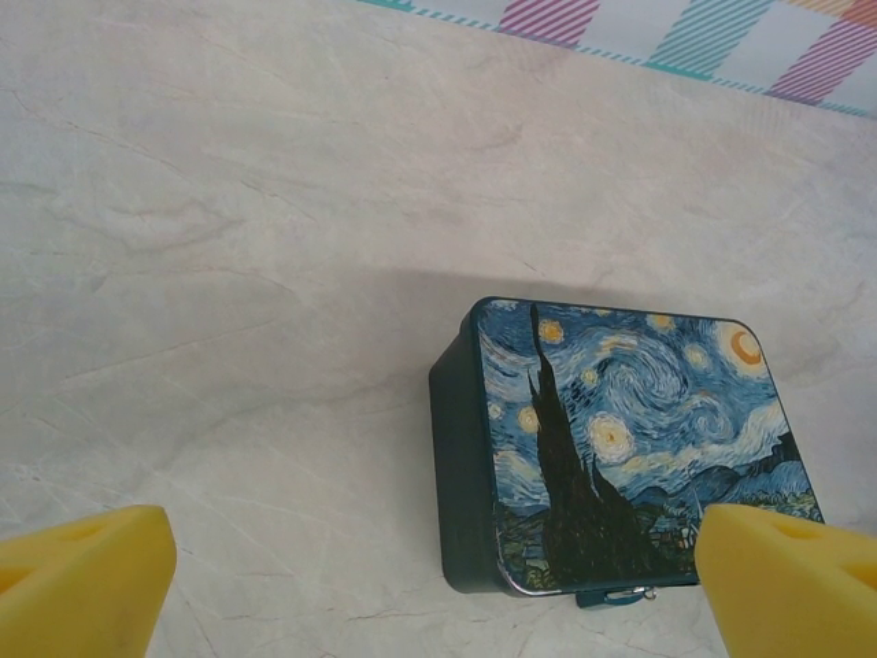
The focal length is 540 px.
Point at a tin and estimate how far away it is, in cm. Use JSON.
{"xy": [631, 439], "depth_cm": 24.3}
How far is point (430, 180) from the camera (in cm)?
38.0
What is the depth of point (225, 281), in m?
0.298
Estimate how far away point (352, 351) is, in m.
0.303
